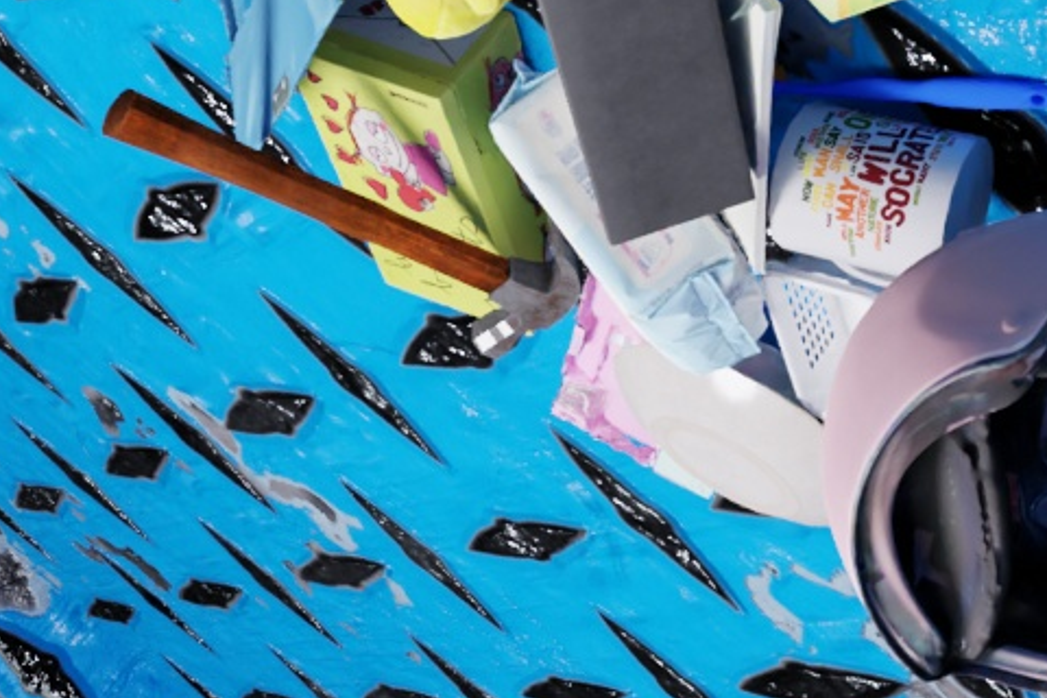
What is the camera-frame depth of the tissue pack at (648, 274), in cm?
108.6
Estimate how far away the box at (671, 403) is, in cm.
129.6
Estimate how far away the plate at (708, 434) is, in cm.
123.7
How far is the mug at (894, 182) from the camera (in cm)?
99.6
